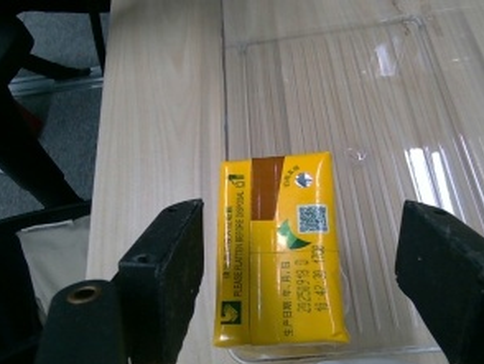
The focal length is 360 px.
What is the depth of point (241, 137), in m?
0.271
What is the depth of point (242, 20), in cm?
32.4
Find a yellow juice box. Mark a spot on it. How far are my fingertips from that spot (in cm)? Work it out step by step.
Where the fingertips would meet: pixel (294, 218), depth: about 11.2 cm
Yellow juice box: pixel (277, 275), depth: about 11.0 cm
Ahead = object depth - fingertip depth = 11.0 - 11.2 = -0.2 cm
Right of the fingertips: about -0.5 cm
Down from the fingertips: about 1.8 cm
Total distance = sqrt(ahead^2 + right^2 + down^2) = sqrt((-0.2)^2 + (-0.5)^2 + 1.8^2) = 1.9 cm
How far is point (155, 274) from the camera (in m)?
0.068
